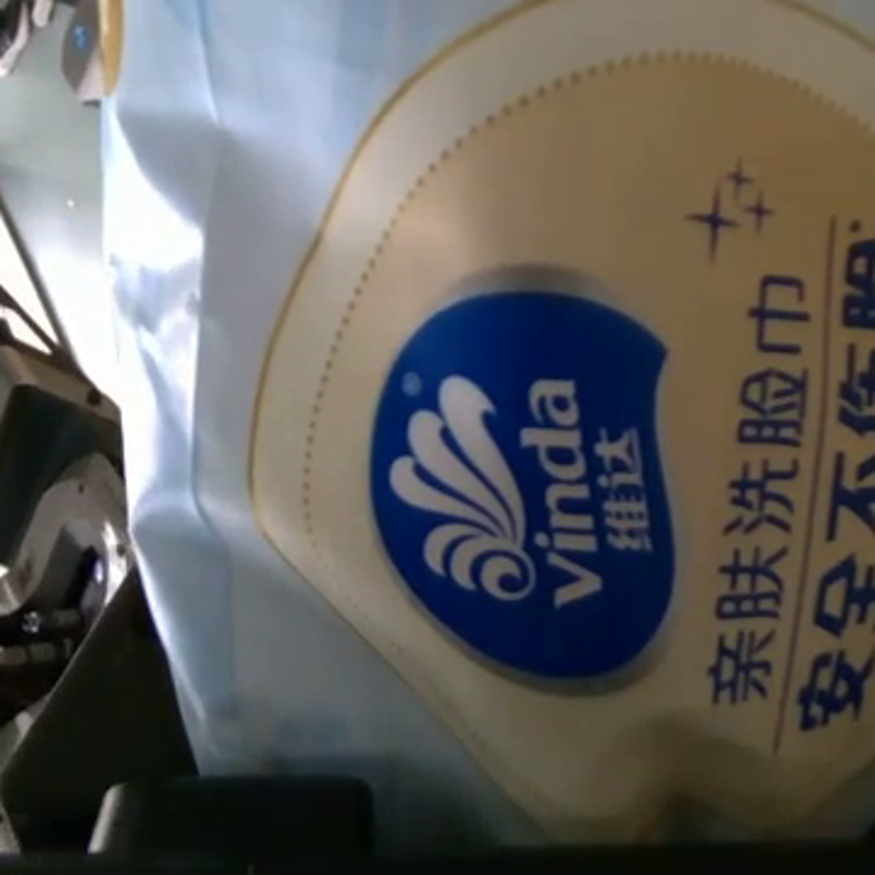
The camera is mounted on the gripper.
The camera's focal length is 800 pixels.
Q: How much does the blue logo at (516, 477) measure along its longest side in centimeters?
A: about 3.2 cm
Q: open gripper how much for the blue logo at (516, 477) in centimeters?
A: about 2.3 cm
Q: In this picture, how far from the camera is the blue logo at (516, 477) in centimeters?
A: about 6.3 cm
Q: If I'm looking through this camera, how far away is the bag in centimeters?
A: about 6.0 cm
